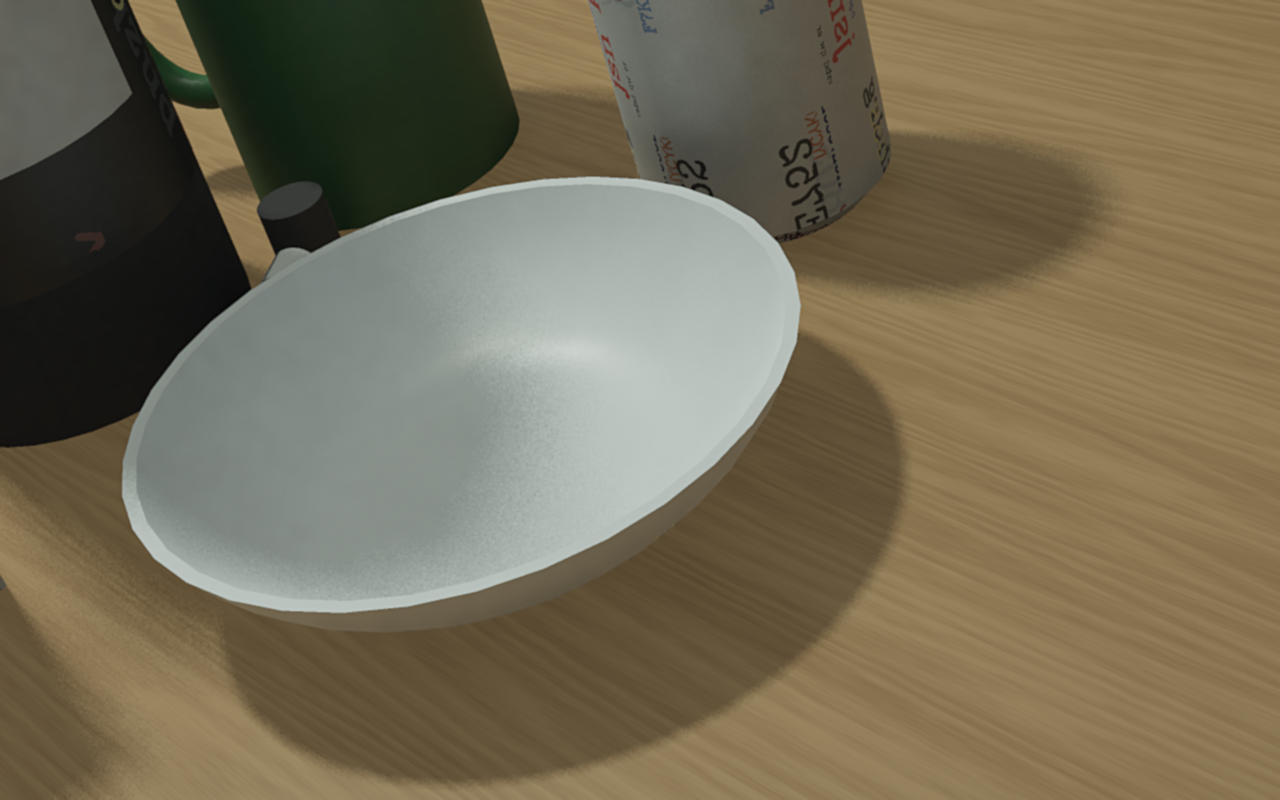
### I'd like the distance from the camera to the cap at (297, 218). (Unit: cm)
52.1 centimetres

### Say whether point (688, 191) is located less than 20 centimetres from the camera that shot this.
No

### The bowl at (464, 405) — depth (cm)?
45.7 centimetres

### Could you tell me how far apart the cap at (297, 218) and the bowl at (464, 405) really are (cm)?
9.4 centimetres

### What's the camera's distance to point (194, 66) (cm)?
66.1 centimetres

